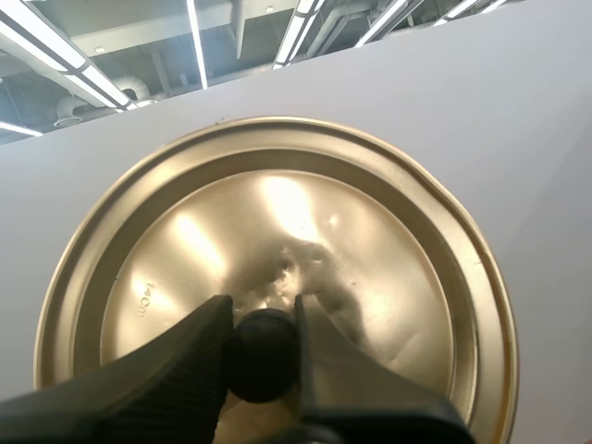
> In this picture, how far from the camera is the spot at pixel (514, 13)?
Judging by eye, the spot at pixel (514, 13) is 0.56 m from the camera.
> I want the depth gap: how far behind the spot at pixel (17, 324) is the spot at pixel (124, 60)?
The spot at pixel (124, 60) sits deeper in the scene than the spot at pixel (17, 324), by 2.10 m.
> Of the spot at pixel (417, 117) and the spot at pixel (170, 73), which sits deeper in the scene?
Of the two, the spot at pixel (417, 117) and the spot at pixel (170, 73), the farther is the spot at pixel (170, 73).
